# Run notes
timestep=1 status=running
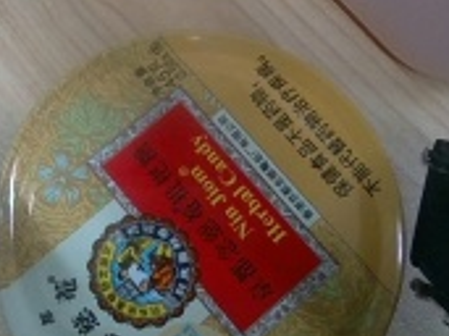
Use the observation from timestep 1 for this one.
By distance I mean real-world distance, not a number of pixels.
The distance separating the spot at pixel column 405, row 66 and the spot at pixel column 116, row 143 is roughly 0.07 metres.
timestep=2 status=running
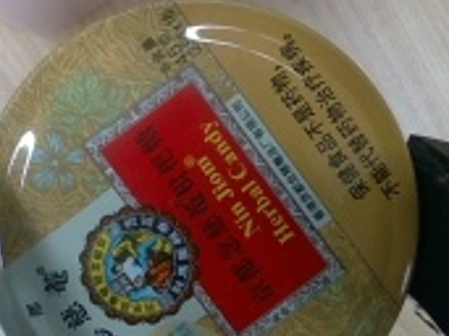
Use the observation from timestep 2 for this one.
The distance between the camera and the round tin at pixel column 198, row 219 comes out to 0.08 metres.
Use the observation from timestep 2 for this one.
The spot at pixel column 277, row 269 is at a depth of 0.09 metres.
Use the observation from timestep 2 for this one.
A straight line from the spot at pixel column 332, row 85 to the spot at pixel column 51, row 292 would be 0.05 metres long.
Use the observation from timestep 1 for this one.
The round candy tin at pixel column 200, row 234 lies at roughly 0.10 metres from the camera.
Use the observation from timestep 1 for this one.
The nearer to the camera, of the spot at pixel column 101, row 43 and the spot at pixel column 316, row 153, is the spot at pixel column 316, row 153.
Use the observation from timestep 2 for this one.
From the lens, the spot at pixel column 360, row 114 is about 0.09 metres away.
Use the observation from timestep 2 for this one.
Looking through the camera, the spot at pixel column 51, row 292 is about 0.08 metres away.
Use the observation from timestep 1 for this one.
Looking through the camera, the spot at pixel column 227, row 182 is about 0.10 metres away.
